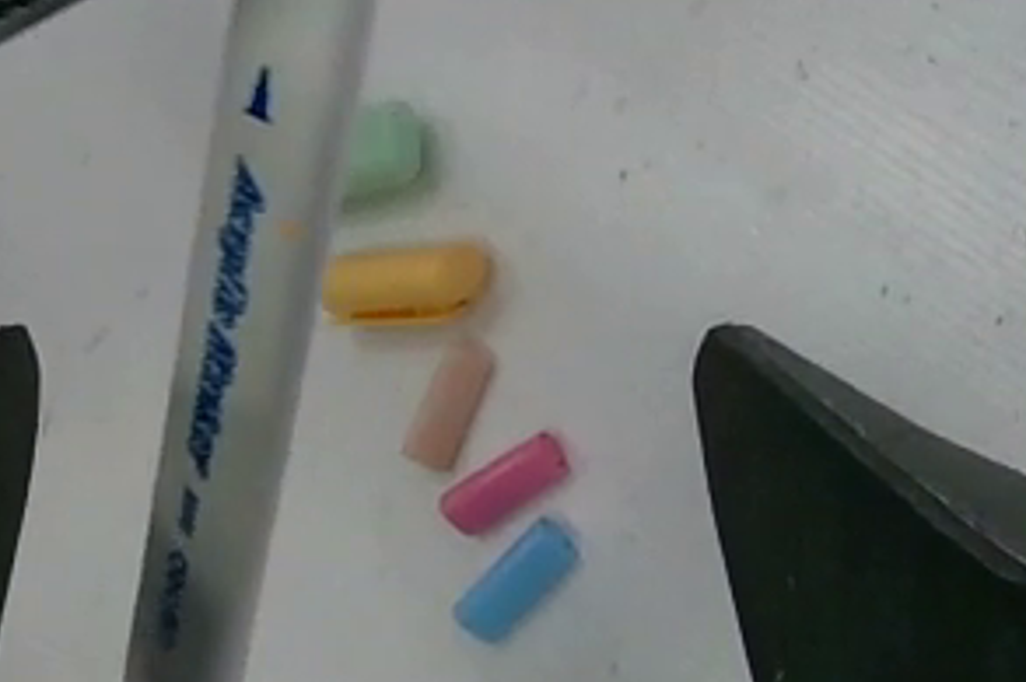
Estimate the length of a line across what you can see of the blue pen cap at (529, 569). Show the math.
True span: about 3.3 cm
Edges: (468, 632), (569, 530)
Apparent span = sqrt((569 - 468)^2 + (632 - 530)^2) = 144 px
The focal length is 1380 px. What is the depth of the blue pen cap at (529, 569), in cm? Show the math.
Distance from the camera = focal length * true span / apparent span = 1380 * 3.3 / 144 = 31.6 cm
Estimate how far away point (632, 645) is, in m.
0.30
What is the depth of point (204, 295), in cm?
12.4
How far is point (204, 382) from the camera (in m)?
0.13
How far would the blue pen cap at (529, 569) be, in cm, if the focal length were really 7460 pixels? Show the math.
Distance from the camera = focal length * true span / apparent span = 7460 * 3.3 / 144 = 171.0 cm
